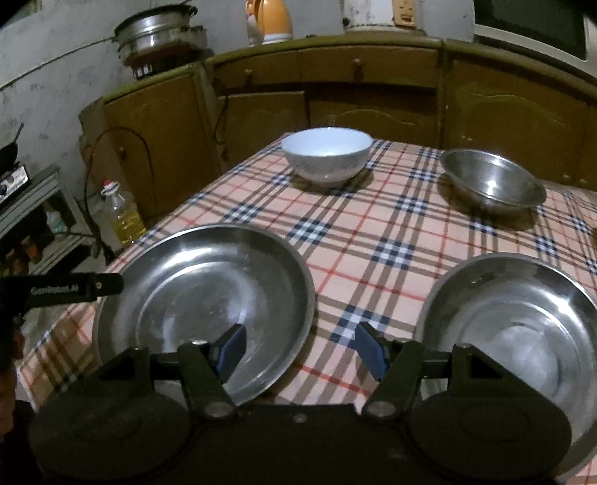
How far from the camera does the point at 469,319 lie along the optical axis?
0.205m

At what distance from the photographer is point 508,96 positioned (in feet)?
1.339

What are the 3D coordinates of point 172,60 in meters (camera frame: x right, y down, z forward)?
(-0.485, -0.769, 0.770)

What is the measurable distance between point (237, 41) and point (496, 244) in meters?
1.515

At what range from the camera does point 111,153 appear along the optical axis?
2.888ft

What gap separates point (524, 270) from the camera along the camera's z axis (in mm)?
206

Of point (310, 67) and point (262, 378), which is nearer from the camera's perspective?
point (262, 378)

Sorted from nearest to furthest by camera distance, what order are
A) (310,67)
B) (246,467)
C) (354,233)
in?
(246,467)
(354,233)
(310,67)

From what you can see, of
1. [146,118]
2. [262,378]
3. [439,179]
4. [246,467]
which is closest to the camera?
[246,467]

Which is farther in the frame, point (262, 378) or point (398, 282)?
point (398, 282)

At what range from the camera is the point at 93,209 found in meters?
1.470

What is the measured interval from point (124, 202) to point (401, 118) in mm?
1045

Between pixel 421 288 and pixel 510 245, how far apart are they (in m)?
0.151

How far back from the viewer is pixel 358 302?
24.3 cm

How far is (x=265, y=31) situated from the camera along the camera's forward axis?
68.5cm

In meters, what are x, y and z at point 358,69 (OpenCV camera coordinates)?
(0.145, -0.475, 0.553)

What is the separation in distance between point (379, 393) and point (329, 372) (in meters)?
0.146

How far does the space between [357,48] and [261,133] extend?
440 mm

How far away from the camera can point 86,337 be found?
221mm

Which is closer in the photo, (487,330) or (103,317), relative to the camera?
(487,330)

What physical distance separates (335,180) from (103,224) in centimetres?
157.1

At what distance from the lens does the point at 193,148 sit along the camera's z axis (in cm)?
95.3

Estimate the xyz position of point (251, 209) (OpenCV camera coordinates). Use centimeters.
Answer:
(-6.5, -7.1, 36.9)
